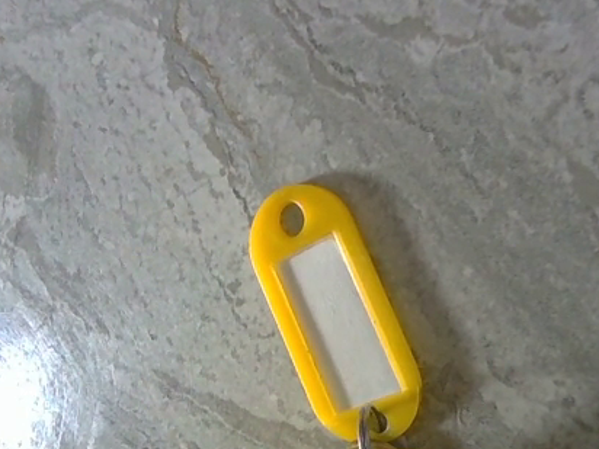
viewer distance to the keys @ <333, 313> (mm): 102
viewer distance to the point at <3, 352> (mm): 149
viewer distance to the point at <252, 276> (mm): 111
